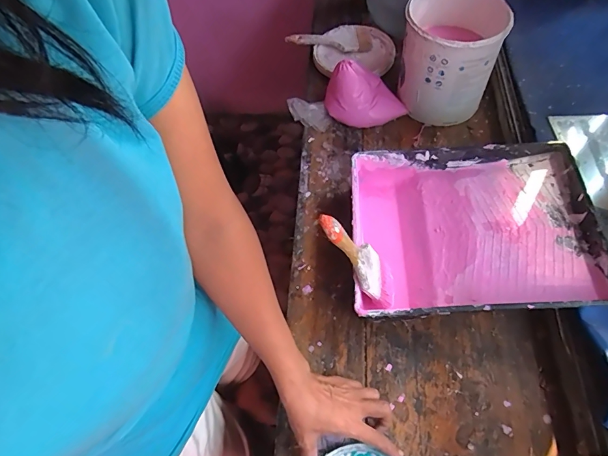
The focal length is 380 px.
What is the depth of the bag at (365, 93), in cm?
75.9
